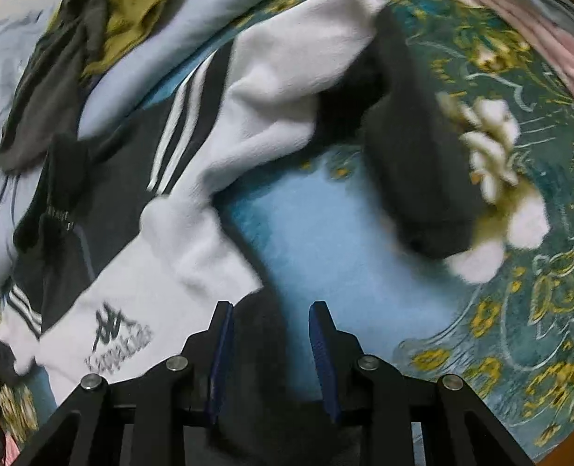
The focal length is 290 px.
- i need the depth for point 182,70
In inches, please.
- The estimated depth of point 182,70 from the camera is 11.7 inches.
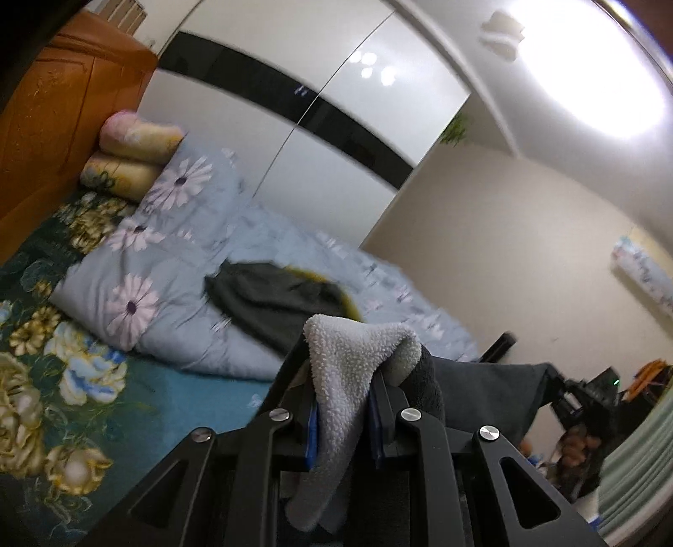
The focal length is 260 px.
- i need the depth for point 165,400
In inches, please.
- The estimated depth of point 165,400 from the camera is 14.2 inches.
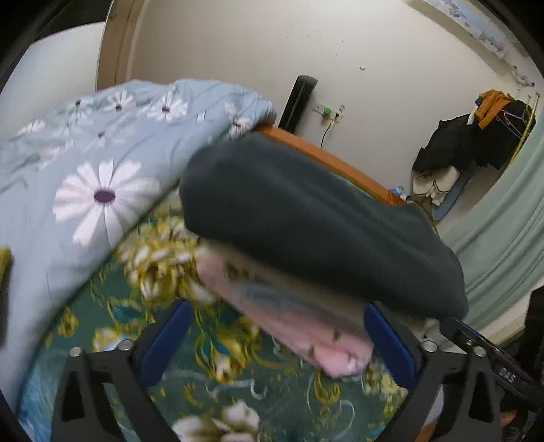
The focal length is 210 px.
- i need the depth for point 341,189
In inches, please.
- The estimated depth of point 341,189 from the camera is 9.3 inches.
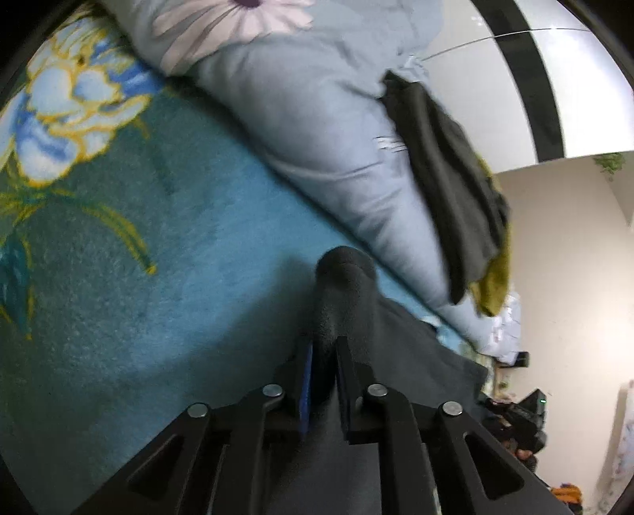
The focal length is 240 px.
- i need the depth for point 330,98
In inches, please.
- The estimated depth of point 330,98 from the camera is 6.6 inches.
